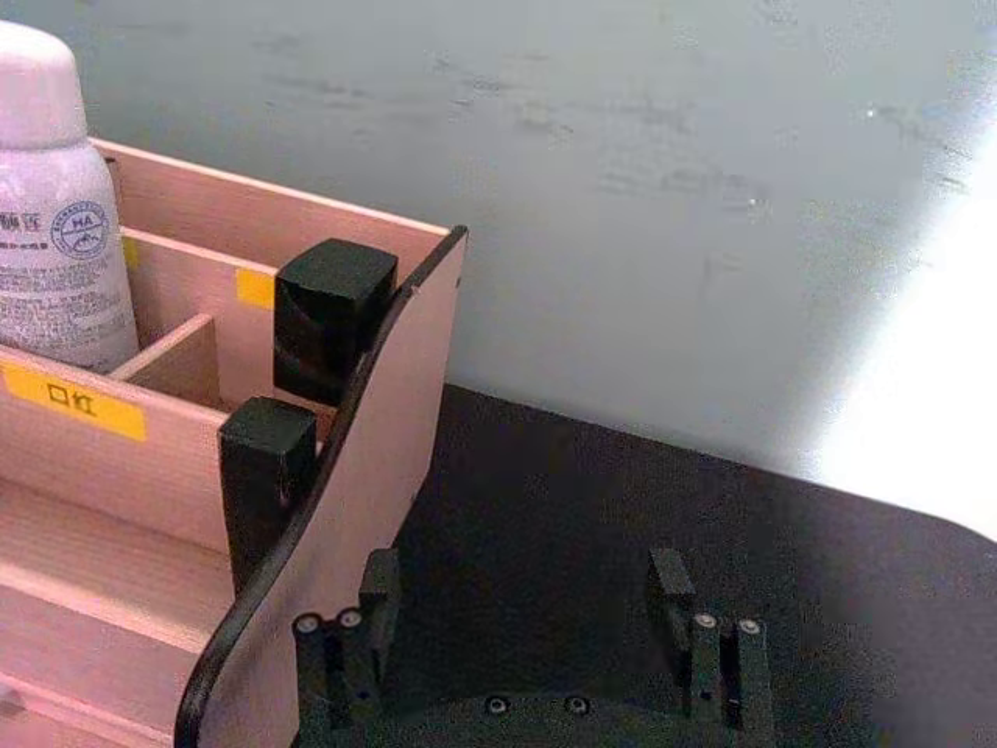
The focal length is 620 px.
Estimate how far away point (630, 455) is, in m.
0.371
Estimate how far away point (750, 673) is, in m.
0.122
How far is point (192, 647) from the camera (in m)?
0.139
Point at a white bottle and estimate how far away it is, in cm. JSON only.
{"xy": [67, 312], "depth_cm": 19.9}
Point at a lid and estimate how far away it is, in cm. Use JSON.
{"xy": [42, 116], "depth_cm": 17.2}
